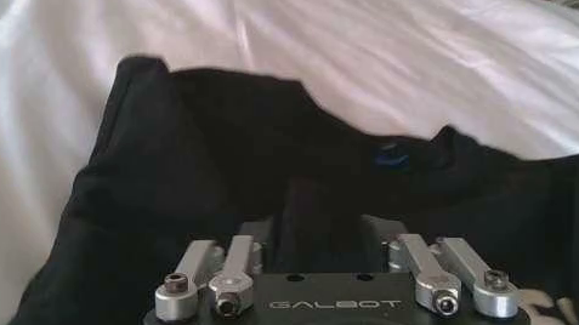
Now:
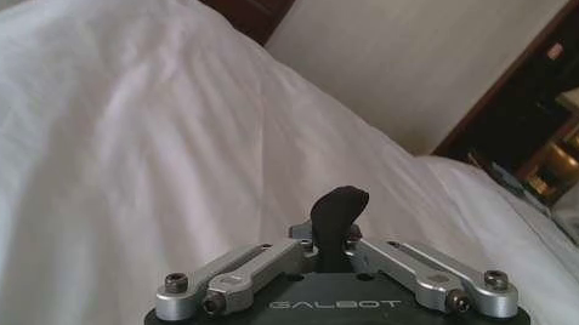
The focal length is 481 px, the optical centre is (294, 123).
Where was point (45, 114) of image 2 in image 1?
out of view
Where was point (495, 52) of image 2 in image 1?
out of view
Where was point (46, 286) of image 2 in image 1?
[68, 6]
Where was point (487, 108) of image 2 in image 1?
out of view
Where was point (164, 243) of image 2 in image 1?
out of view
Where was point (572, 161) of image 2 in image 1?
out of view
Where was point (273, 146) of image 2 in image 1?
out of view
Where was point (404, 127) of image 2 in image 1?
out of view
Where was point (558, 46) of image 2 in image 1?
out of view
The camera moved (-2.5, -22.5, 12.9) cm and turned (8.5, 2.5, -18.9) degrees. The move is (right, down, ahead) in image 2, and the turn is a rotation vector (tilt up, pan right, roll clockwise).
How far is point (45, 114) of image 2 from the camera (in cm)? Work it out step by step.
Match in image 1: out of view, so can't triangulate
Depth by eye ≈ 48.0 cm
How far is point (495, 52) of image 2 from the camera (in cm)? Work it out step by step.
Match in image 1: out of view, so can't triangulate
Depth by eye ≈ 332.3 cm
